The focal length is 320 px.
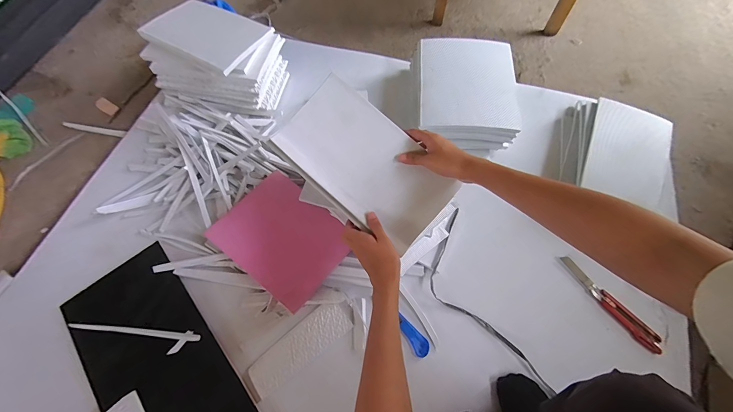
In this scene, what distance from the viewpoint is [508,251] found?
2.287ft

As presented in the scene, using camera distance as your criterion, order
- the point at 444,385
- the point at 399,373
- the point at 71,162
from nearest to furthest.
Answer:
1. the point at 399,373
2. the point at 444,385
3. the point at 71,162

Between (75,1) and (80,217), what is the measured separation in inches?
37.36

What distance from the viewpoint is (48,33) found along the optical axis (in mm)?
1117

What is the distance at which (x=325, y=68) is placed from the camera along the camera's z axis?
0.891 metres

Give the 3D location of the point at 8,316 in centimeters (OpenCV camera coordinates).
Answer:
(-78.4, 24.3, 69.2)

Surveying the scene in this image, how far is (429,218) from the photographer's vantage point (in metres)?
0.485

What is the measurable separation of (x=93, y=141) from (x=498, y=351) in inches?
48.50

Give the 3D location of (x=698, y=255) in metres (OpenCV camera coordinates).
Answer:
(0.263, 0.039, 0.250)

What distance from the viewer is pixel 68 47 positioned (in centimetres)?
111.8

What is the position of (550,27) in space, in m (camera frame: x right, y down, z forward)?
(0.597, -0.580, 1.024)

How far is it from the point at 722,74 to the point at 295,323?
1.462m

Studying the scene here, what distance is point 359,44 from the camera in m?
1.121

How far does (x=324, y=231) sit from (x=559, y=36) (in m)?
1.022

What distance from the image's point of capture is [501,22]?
1.094 metres

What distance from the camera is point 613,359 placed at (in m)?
0.608

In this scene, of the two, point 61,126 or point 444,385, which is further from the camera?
point 61,126

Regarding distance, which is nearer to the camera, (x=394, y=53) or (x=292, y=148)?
(x=292, y=148)

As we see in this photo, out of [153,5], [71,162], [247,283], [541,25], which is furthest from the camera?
[153,5]

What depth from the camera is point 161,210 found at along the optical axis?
29.25 inches

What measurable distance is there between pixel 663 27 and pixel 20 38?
2.156m

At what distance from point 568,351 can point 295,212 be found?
62.1 centimetres

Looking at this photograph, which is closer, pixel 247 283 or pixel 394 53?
pixel 247 283
